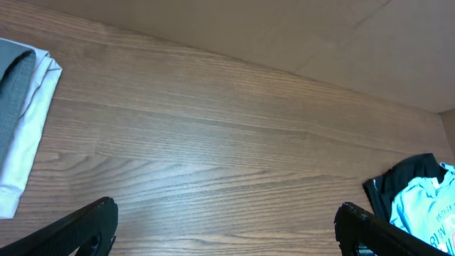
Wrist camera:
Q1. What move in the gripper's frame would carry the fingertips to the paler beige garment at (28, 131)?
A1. 11.3 inches to the left, 3.0 inches down, 8.7 inches forward.

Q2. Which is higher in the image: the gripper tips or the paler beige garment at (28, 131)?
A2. The paler beige garment at (28, 131).

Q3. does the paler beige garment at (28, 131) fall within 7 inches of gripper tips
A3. No.

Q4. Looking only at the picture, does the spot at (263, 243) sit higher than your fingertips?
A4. No.

